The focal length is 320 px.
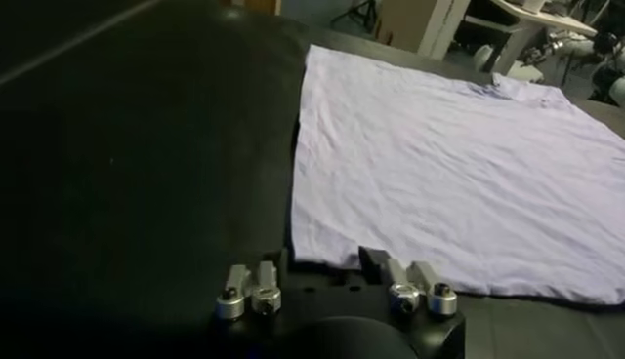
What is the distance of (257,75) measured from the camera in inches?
16.87

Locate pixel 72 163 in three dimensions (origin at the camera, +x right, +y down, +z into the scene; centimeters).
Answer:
(-19.4, -1.4, 25.7)

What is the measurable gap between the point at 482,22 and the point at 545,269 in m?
3.946

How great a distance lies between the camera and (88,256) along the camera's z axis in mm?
207

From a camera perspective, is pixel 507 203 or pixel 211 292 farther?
pixel 507 203

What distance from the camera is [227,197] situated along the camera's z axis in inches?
10.51

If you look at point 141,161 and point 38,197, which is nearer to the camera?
point 38,197

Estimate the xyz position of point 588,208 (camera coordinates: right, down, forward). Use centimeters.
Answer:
(31.6, 3.2, 36.5)

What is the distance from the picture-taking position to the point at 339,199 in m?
0.289

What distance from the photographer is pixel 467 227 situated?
0.969ft

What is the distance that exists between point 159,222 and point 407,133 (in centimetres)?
29.6

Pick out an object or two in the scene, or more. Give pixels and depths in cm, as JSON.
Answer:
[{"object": "shirt", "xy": [449, 166], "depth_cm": 36.5}]

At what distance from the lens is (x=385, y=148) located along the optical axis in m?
0.364

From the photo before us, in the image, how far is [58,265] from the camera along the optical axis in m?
0.198

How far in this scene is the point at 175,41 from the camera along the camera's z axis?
1.470ft

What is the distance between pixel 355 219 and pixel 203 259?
0.126 metres

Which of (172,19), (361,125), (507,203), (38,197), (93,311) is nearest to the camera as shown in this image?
(93,311)

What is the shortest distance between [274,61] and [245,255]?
1.083 ft
